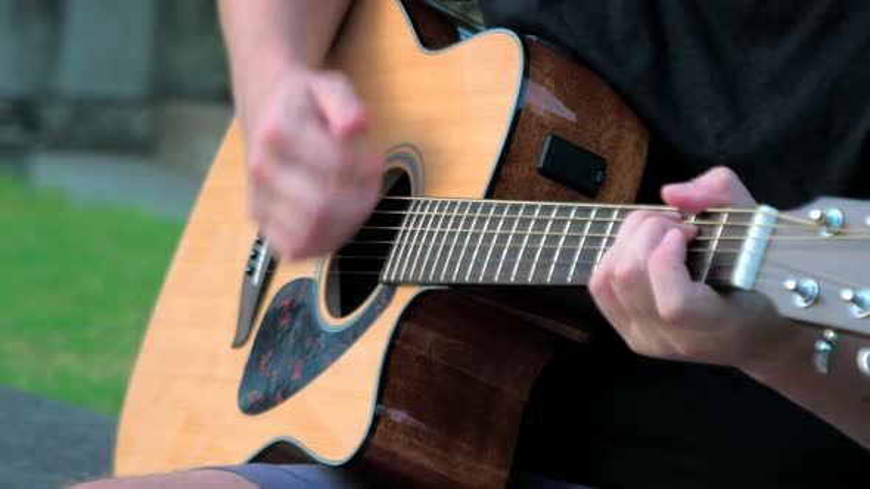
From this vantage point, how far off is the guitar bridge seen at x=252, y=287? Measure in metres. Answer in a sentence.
The z-distance from the camera to the guitar bridge seen at x=252, y=287 is 1.554 m.
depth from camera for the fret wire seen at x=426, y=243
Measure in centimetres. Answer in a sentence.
The fret wire seen at x=426, y=243 lies at roughly 134.1 cm from the camera.
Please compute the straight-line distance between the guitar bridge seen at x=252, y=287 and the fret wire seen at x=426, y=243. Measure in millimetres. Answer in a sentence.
From the guitar bridge seen at x=252, y=287 to the fret wire seen at x=426, y=243 it is 256 mm.
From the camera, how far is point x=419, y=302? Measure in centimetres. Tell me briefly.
The depth of point x=419, y=302 is 133.7 cm.
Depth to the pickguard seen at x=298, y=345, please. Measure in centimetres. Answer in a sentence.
The pickguard seen at x=298, y=345 has a depth from the camera of 143.8 cm.
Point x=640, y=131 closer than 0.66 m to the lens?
no
